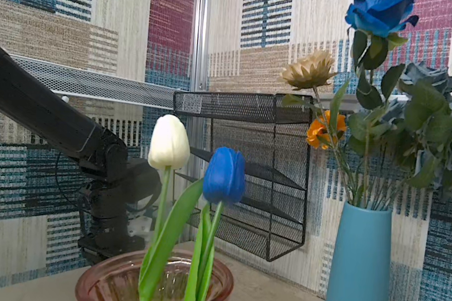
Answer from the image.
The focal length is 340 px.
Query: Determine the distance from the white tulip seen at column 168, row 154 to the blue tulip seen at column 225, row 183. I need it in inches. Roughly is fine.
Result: 2 inches
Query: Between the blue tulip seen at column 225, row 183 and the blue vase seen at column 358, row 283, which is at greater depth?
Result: the blue vase
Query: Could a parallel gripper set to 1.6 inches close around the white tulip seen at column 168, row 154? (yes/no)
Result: yes
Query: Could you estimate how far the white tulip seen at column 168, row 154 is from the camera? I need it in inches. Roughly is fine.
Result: 11 inches
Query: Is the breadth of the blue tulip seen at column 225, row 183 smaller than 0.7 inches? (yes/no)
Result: no
